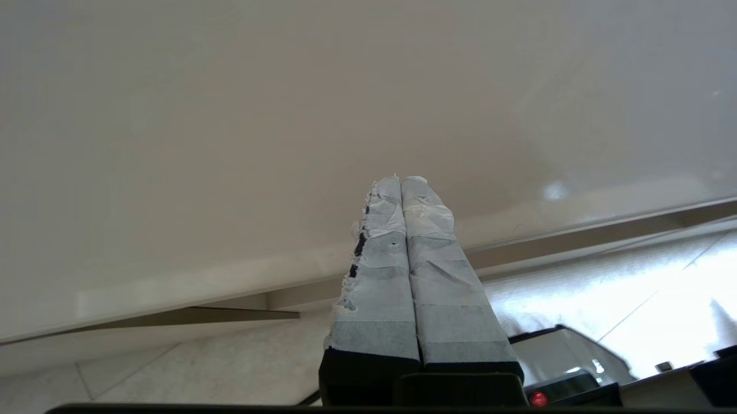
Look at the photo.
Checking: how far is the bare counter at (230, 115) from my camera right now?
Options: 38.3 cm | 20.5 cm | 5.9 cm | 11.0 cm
20.5 cm
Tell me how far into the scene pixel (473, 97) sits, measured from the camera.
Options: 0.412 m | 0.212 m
0.212 m
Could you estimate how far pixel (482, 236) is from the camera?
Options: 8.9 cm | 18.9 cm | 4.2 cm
18.9 cm
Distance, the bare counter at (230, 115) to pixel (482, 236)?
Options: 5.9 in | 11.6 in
5.9 in
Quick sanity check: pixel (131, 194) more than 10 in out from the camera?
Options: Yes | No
No
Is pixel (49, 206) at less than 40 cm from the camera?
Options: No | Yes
Yes
